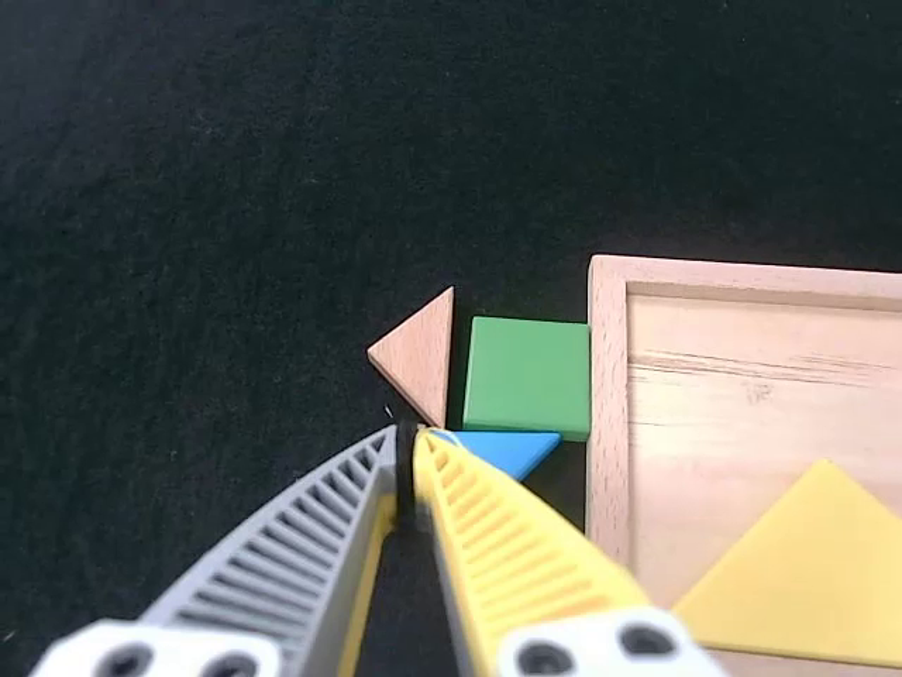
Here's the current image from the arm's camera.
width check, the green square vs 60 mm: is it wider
No
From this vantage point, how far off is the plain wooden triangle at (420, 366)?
190 mm
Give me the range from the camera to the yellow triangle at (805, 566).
160 mm
